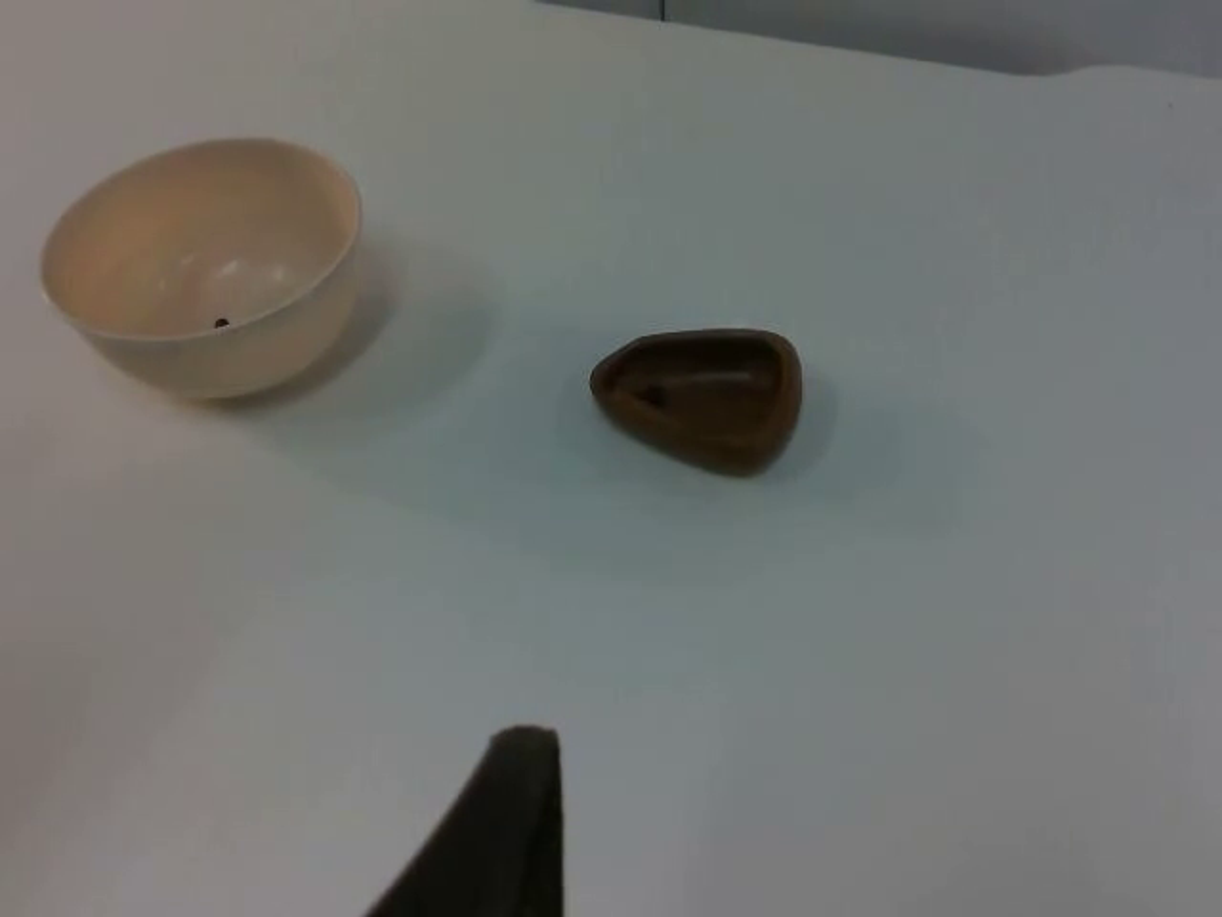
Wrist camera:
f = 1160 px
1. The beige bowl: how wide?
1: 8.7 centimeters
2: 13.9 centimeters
2
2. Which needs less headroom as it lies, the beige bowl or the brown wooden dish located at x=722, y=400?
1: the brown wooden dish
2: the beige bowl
1
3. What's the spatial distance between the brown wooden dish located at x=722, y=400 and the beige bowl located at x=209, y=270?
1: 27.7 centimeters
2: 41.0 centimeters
1
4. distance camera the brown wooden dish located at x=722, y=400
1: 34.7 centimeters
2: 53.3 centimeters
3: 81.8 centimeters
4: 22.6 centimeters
2
